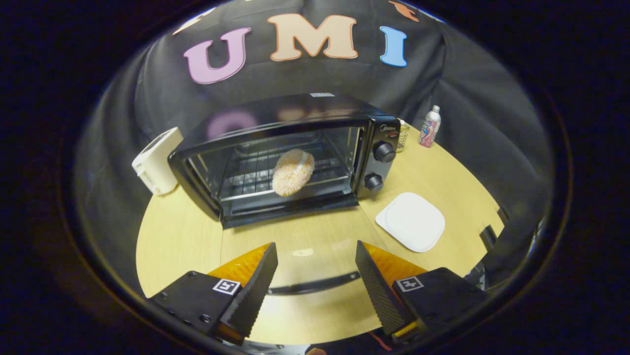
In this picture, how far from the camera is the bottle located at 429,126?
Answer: Approx. 439 millimetres
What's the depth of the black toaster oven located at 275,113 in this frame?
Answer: Approx. 211 millimetres
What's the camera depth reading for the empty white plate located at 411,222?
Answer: Approx. 275 millimetres
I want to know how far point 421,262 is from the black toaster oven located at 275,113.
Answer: Approx. 372 millimetres
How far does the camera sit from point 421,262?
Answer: Approx. 212 millimetres
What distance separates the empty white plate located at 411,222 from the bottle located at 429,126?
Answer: Approx. 419 millimetres
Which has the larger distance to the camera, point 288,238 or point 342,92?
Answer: Point 342,92
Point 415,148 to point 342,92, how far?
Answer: Approx. 403 millimetres
